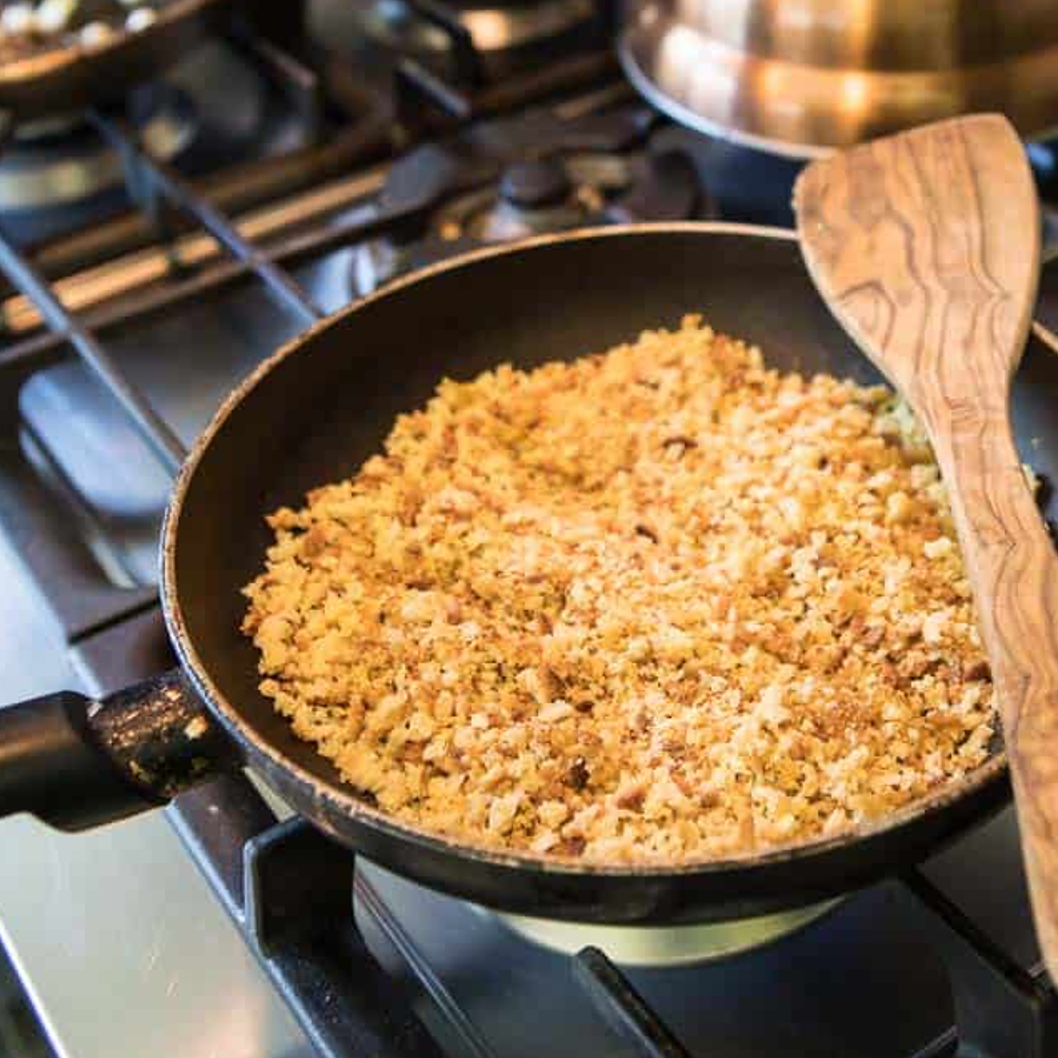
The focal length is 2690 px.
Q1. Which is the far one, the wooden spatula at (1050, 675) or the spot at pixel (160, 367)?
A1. The spot at pixel (160, 367) sits farther back.

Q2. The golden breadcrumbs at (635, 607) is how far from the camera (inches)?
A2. It's 34.0 in away.

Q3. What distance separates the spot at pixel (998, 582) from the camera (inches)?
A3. The camera is 31.3 in from the spot at pixel (998, 582).

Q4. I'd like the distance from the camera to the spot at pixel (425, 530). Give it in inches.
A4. It's about 35.4 in away.

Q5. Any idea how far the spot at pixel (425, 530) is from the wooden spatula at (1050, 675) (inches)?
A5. I'd say 9.2 in.

